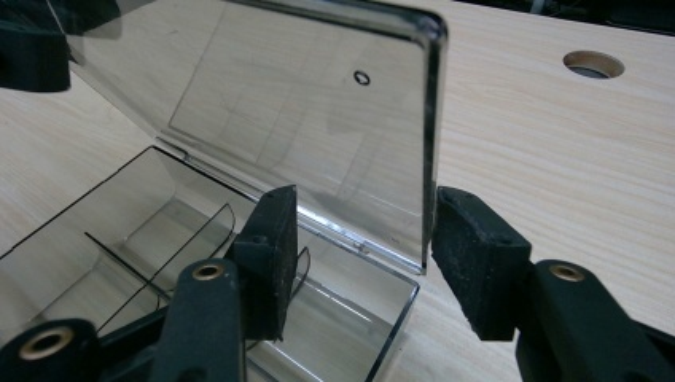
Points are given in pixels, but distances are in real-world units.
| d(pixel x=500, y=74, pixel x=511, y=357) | 0.25 metres. |
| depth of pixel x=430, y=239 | 0.11 metres. |
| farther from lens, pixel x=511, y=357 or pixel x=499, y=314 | Pixel x=511, y=357. |
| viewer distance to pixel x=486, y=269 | 0.08 metres. |
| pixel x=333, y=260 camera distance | 0.18 metres. |
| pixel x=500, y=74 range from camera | 0.32 metres. |
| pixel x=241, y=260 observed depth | 0.07 metres. |
